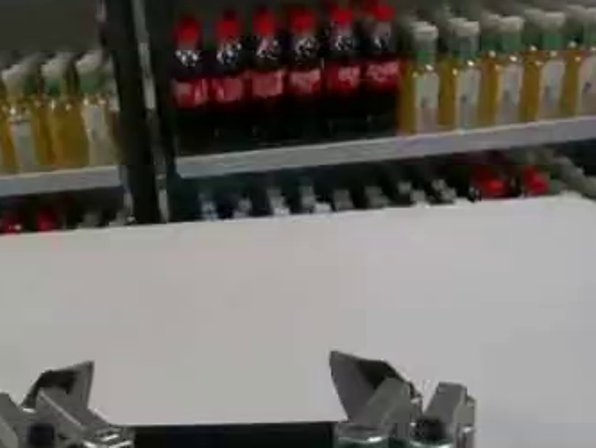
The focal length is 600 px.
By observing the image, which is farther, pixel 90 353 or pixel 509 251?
pixel 509 251

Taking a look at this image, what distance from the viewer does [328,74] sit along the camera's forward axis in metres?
1.129

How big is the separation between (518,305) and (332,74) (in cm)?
75.0

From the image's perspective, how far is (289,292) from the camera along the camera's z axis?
0.489m

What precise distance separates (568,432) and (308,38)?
910mm

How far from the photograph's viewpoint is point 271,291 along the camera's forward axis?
1.616ft

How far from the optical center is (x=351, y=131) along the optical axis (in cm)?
117.7

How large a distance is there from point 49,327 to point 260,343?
17.1 cm

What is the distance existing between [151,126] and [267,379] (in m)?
0.722

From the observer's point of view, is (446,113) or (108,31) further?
(446,113)

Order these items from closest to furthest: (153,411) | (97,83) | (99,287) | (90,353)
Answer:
(153,411), (90,353), (99,287), (97,83)

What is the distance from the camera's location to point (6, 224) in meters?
1.158

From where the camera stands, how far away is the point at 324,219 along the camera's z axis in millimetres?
636

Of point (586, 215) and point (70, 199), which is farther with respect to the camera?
point (70, 199)

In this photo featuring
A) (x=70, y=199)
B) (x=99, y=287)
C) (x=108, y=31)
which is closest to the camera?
(x=99, y=287)

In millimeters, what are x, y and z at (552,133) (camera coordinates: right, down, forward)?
(461, -165, 1186)

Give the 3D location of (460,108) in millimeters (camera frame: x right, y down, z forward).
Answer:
(296, -214, 1176)

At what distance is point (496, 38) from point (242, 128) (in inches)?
19.11

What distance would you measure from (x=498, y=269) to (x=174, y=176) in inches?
28.09

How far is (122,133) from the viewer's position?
1001mm

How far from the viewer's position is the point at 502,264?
0.530 meters

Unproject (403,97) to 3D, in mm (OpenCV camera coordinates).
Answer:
(193, -237, 1176)

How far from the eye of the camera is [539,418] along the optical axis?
0.347m
